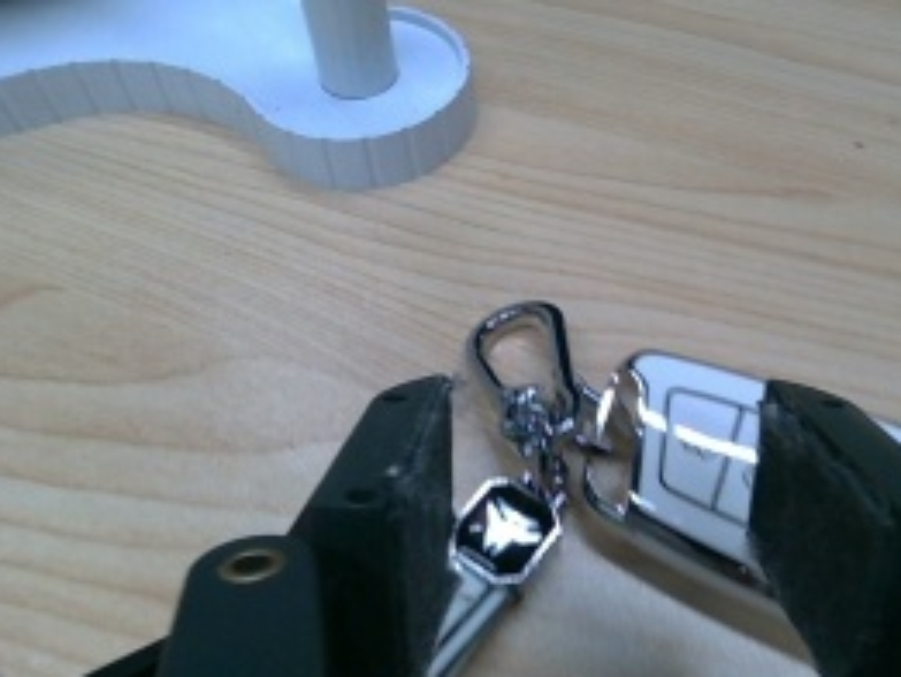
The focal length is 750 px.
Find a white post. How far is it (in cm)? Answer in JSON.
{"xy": [353, 60], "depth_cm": 18.2}
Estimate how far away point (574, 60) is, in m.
0.219
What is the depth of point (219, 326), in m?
0.167
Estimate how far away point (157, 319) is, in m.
0.168
